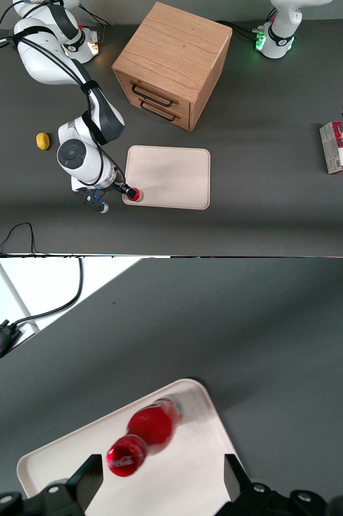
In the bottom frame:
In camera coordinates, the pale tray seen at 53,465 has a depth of 36.9 cm.
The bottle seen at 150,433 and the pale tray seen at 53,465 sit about 28.0 cm from each other.
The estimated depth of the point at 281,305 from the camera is 29.7 cm.
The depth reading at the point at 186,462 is 33.6 cm.
